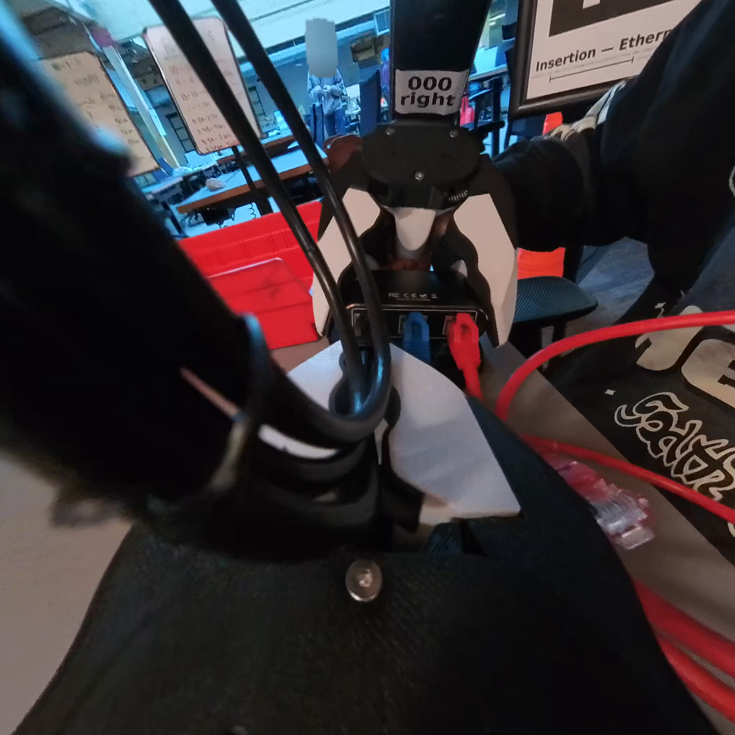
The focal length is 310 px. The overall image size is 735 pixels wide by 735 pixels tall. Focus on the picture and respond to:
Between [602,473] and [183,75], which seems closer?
[602,473]

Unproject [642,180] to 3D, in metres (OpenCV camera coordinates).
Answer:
(0.227, -0.155, 0.255)

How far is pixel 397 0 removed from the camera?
13.5 cm

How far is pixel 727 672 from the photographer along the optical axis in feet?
0.226

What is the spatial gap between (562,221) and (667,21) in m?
0.355

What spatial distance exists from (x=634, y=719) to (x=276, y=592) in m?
0.048

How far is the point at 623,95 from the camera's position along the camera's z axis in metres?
0.271

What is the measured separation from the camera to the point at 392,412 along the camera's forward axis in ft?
0.333

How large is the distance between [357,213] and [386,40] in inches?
268.09

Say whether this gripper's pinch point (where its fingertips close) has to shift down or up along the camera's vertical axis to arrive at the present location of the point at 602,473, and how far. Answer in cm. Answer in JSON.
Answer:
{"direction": "down", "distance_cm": 6.9}

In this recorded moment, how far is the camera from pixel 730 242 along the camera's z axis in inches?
7.12

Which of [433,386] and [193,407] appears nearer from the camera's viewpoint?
[193,407]

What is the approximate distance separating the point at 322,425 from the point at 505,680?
50 millimetres

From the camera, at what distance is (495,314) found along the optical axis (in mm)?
162

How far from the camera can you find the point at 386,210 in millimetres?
209

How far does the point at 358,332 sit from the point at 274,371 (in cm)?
9.6

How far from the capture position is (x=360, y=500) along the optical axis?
0.232 ft

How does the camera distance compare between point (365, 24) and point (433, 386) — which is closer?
point (433, 386)

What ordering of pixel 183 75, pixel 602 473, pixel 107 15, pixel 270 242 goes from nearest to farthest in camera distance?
1. pixel 602 473
2. pixel 270 242
3. pixel 183 75
4. pixel 107 15

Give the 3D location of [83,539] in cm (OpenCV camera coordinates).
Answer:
(-21.1, 12.8, 22.9)

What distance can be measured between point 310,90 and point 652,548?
3.780 meters

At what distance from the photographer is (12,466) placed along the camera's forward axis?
324 millimetres

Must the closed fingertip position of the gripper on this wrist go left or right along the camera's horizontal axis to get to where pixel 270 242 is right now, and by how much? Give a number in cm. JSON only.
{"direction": "left", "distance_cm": 14.8}

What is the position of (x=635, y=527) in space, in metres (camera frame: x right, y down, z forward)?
(0.118, 0.071, 0.136)

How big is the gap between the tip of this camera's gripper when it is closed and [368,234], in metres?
0.081

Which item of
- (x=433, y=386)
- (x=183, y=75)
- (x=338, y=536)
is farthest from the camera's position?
(x=183, y=75)

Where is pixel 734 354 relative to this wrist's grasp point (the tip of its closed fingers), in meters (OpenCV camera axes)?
(0.204, 0.003, 0.027)
